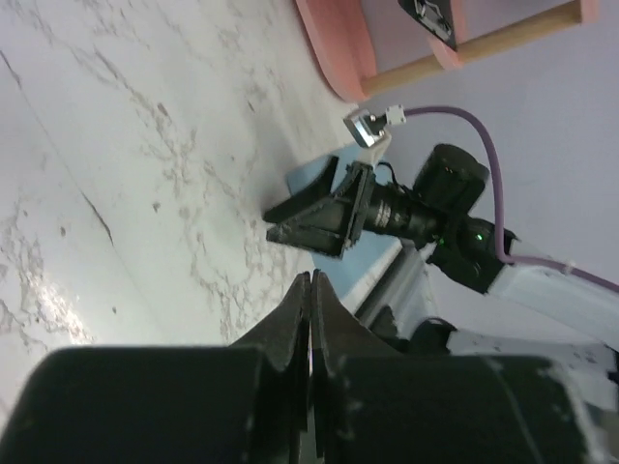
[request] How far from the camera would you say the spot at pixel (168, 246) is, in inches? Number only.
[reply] 15
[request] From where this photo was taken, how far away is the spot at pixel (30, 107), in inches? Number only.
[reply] 12
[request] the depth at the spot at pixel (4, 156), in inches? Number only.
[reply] 11
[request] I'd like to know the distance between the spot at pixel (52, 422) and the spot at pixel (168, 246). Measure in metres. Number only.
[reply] 0.37
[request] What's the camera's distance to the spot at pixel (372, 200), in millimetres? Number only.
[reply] 418
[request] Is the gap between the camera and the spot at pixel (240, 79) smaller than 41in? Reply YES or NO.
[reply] YES
